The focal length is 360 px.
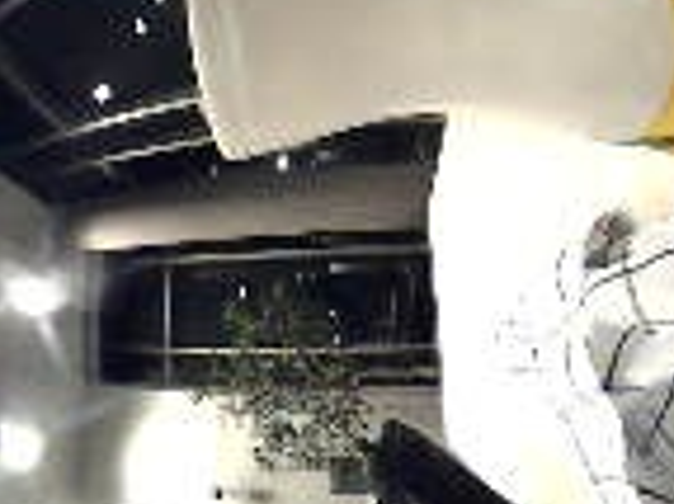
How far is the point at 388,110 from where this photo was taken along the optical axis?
72 millimetres

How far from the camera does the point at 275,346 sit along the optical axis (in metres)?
2.65

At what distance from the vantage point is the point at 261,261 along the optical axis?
13.881 feet

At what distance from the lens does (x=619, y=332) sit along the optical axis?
7.20 inches

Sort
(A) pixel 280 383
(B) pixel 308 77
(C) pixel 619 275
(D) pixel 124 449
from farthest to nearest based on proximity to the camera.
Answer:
1. (D) pixel 124 449
2. (A) pixel 280 383
3. (C) pixel 619 275
4. (B) pixel 308 77

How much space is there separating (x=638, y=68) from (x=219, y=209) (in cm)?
316.4

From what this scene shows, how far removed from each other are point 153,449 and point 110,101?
11.439ft

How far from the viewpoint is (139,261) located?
13.800ft

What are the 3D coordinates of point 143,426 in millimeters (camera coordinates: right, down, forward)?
(-2188, 1929, 3481)

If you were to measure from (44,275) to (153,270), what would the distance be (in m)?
1.37

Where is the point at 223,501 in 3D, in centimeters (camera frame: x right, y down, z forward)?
(-118.2, 252.0, 307.6)

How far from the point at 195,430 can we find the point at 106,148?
2960 mm

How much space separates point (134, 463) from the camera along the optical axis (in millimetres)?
3287

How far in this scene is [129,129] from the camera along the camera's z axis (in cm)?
284.5

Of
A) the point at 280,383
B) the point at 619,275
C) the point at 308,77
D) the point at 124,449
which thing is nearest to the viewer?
the point at 308,77

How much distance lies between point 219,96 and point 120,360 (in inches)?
197.64

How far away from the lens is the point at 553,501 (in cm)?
33.9

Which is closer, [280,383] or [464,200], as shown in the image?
[464,200]

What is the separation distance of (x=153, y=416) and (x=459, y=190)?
13.301 ft

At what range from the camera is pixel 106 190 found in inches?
143.68

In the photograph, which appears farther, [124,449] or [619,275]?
[124,449]

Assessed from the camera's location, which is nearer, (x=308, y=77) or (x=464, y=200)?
(x=308, y=77)

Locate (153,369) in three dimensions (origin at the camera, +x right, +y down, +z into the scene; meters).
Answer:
(-2.242, 1.408, 3.958)
